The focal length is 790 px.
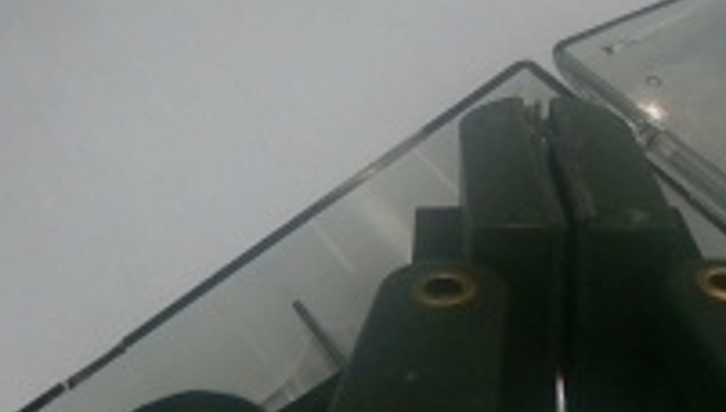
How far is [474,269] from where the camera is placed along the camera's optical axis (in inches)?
3.08

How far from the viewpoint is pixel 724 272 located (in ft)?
0.237

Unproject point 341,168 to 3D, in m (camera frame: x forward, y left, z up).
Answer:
(0.199, 0.005, 0.010)

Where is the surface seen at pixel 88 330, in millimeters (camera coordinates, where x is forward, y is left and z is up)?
(191, 61, -28)

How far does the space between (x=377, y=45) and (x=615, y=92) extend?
0.067m

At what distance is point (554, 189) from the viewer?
89 millimetres

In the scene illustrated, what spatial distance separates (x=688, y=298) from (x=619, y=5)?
0.158 metres

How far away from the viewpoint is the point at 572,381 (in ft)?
0.270

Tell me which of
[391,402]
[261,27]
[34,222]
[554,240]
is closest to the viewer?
[391,402]

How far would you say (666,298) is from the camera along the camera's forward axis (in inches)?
2.77

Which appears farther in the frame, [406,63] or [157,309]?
[406,63]

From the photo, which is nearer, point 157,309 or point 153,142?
point 157,309

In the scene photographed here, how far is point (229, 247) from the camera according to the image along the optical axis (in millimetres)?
194

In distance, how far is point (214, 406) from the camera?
0.066 m

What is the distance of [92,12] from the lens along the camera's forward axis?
0.824ft

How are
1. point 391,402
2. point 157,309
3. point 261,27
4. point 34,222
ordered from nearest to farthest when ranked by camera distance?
point 391,402 < point 157,309 < point 34,222 < point 261,27

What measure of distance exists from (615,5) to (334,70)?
8.0 centimetres

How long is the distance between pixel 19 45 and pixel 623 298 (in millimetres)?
221

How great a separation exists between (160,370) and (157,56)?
97 millimetres

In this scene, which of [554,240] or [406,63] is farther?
[406,63]

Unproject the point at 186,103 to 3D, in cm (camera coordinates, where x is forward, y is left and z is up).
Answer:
(22.3, 4.7, 2.8)

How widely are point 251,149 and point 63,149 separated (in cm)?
5.3

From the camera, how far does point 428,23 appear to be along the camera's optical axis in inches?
8.65
